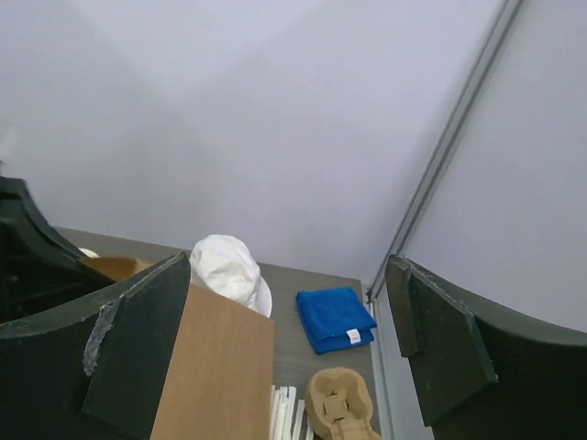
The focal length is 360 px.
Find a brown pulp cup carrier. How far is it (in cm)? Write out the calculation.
Location: (339, 405)
Edge pixels: (307, 414), (371, 400)
Size in the image = sqrt((371 - 307)**2 + (414 - 400)**2) = 66 px
True size ~ 11.4 cm
Depth = focal length * true size / size in the image = 360 * 11.4 / 66 = 62.2 cm
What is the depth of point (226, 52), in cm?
66.4
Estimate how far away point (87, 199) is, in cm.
87.3
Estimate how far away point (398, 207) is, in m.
0.842
